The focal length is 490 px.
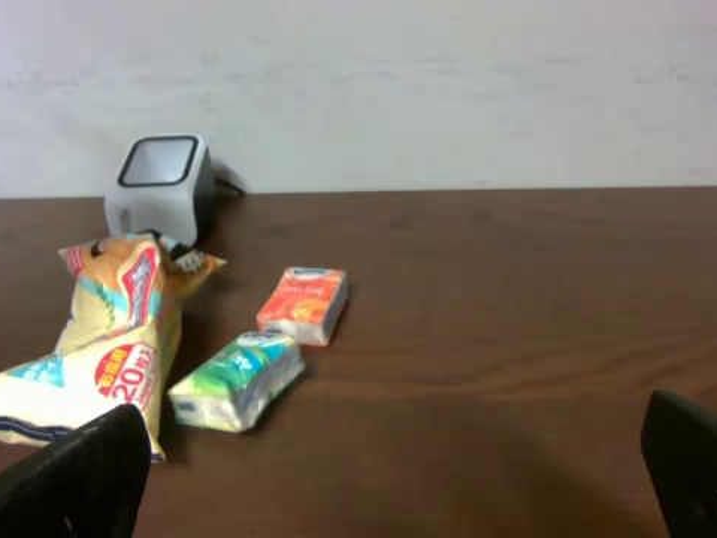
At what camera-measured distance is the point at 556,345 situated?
0.357 meters

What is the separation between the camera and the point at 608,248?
0.471 metres

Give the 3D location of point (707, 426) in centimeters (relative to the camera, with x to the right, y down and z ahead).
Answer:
(5.6, 2.5, 7.4)

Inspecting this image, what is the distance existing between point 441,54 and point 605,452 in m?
0.436

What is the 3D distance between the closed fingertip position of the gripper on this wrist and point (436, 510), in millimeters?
188

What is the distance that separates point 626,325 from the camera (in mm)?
372

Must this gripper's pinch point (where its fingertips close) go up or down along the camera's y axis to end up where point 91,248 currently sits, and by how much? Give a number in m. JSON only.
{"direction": "up", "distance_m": 0.050}

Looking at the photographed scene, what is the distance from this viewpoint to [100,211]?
2.009 ft

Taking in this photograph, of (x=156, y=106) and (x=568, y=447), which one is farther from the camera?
(x=156, y=106)

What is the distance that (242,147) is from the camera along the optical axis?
0.601 m

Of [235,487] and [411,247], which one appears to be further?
[411,247]

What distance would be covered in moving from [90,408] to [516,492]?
0.236m

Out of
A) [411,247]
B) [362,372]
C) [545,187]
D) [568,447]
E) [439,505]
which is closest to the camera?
[439,505]

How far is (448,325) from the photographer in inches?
15.14

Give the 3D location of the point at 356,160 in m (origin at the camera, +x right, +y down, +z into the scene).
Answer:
(-0.002, -0.134, 0.602)

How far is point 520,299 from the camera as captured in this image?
409 mm

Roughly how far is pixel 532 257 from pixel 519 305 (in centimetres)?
8.4

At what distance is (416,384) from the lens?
33.3cm

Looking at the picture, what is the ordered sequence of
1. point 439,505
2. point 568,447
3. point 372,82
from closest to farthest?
point 439,505, point 568,447, point 372,82

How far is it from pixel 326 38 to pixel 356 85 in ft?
0.195

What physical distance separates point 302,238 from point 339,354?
0.631 feet

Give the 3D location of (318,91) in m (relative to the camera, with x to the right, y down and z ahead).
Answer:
(-0.045, -0.205, 0.562)

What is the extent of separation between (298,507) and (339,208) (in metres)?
0.378

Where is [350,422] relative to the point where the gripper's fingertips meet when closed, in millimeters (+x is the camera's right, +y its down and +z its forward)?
(-10, 63, 214)

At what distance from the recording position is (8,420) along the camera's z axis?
10.50 inches

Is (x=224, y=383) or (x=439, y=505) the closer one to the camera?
(x=439, y=505)

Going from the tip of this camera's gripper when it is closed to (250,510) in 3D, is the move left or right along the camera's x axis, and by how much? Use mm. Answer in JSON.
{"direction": "left", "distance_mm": 63}
